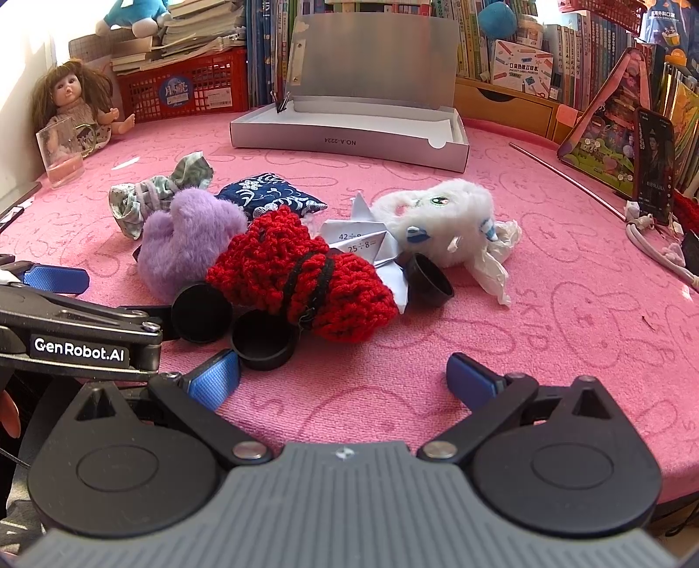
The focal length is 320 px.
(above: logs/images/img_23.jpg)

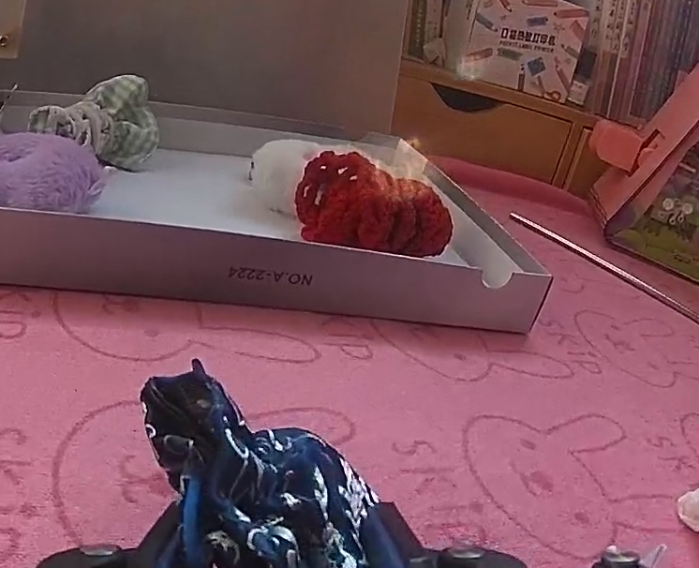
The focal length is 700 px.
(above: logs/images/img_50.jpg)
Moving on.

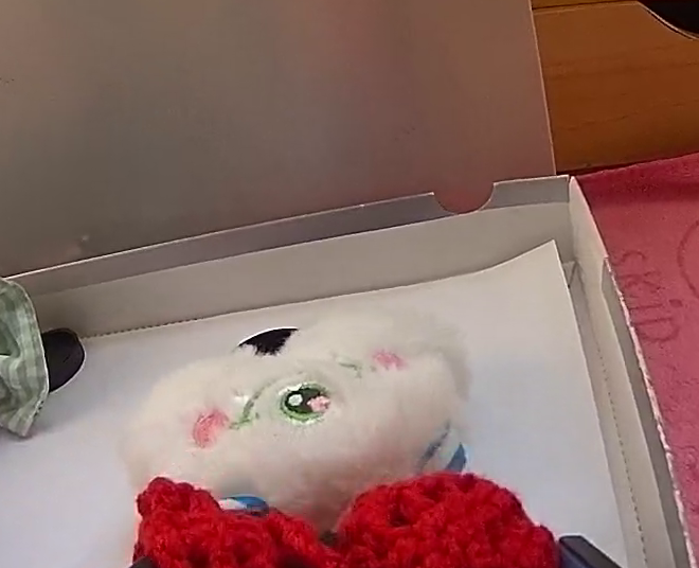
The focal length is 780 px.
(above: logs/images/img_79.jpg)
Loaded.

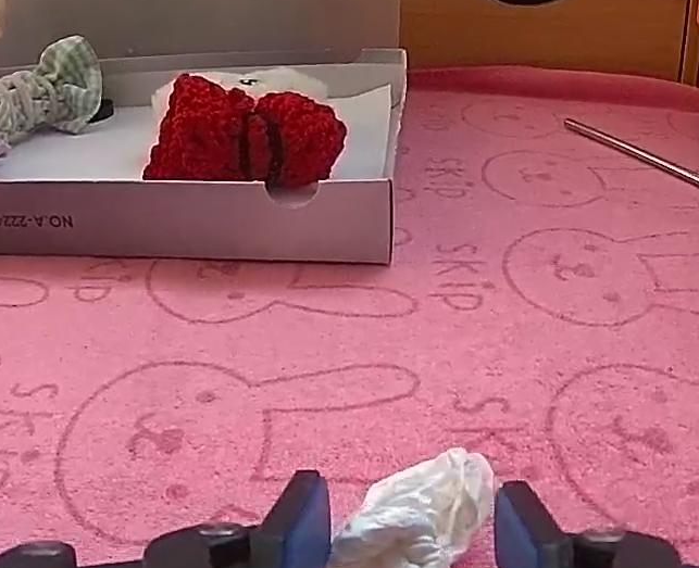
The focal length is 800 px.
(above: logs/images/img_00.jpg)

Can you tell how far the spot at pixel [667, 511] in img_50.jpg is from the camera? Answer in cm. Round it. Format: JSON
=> {"result_cm": 26}
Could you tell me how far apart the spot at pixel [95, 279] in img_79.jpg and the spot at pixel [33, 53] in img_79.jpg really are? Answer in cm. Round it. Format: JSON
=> {"result_cm": 10}
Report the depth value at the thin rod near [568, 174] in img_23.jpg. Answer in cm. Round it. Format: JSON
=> {"result_cm": 39}
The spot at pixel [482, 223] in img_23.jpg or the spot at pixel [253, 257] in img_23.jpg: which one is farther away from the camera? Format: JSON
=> {"result": "spot at pixel [482, 223] in img_23.jpg"}
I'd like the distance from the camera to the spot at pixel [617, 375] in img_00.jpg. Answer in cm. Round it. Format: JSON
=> {"result_cm": 25}
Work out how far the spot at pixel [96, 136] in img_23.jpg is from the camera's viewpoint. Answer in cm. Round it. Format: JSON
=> {"result_cm": 47}
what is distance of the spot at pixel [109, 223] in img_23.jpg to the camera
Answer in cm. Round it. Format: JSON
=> {"result_cm": 26}
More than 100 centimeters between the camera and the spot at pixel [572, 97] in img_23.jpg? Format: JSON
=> {"result": false}
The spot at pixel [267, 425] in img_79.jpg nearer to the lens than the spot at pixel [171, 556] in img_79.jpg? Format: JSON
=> {"result": false}
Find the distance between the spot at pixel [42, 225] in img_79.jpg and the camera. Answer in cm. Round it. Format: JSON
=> {"result_cm": 31}
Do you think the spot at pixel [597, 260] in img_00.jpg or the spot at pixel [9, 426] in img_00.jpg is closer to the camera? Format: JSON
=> {"result": "spot at pixel [9, 426] in img_00.jpg"}
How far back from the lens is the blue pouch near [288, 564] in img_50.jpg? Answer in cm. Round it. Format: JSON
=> {"result_cm": 12}
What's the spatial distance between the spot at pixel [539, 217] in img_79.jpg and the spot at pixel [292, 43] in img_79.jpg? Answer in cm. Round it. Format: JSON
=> {"result_cm": 11}
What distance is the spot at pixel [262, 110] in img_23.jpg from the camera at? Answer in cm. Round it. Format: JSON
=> {"result_cm": 45}
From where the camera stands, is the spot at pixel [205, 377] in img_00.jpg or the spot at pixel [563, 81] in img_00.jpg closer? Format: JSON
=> {"result": "spot at pixel [205, 377] in img_00.jpg"}
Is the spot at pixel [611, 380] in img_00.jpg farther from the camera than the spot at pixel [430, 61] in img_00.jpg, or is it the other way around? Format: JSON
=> {"result": "spot at pixel [430, 61] in img_00.jpg"}
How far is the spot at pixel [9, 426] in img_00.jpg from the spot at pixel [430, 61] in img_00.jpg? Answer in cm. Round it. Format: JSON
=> {"result_cm": 41}
